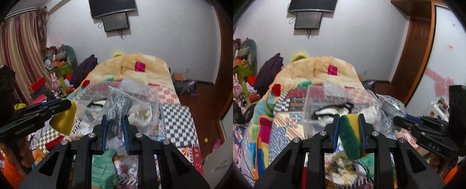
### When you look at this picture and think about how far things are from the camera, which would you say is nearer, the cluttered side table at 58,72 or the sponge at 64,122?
the sponge

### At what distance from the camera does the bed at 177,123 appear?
0.232 m

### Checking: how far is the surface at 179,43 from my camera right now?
0.976 m

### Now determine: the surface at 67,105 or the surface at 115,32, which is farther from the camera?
the surface at 115,32

